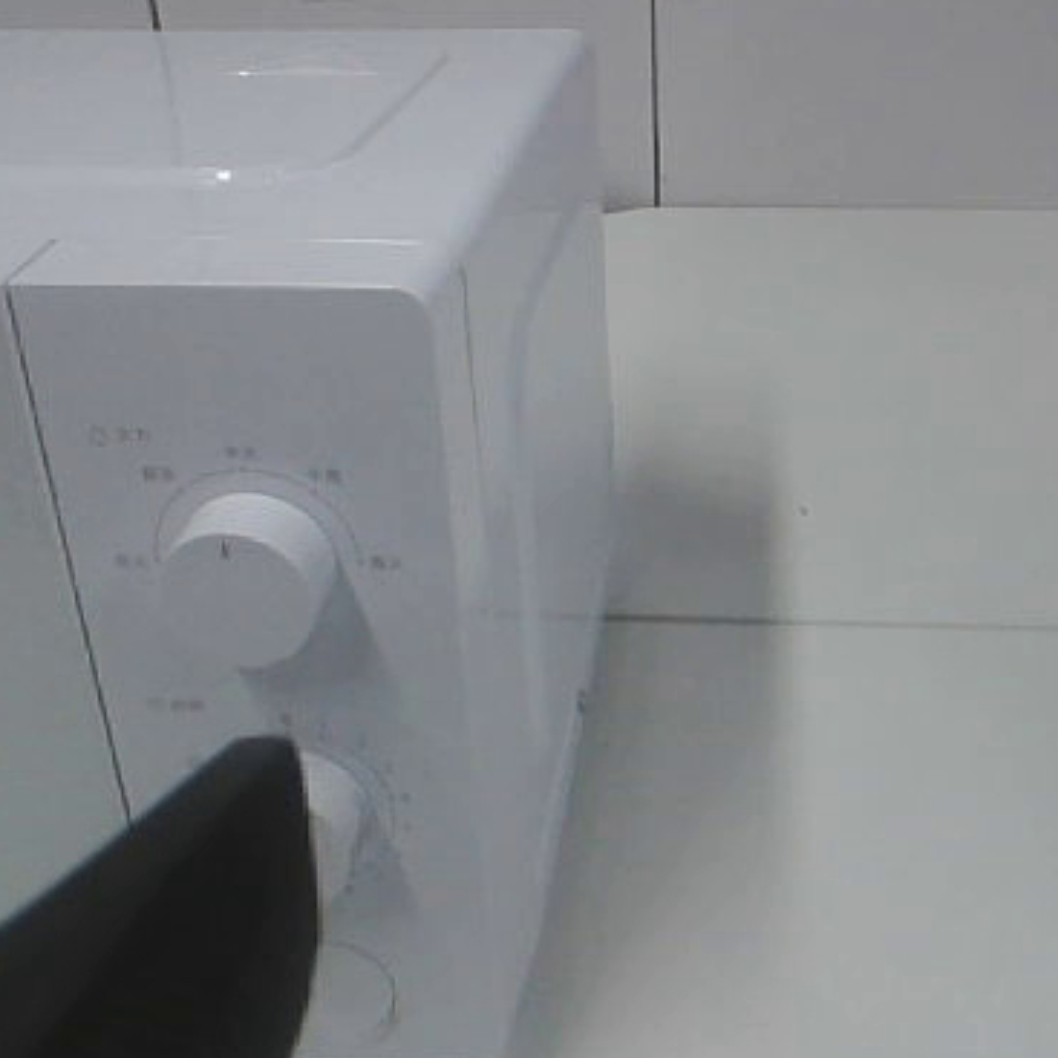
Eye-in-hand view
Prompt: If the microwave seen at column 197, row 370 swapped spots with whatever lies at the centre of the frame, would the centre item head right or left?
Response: Left.

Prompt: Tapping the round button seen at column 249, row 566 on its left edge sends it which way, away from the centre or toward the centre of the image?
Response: Toward the centre.

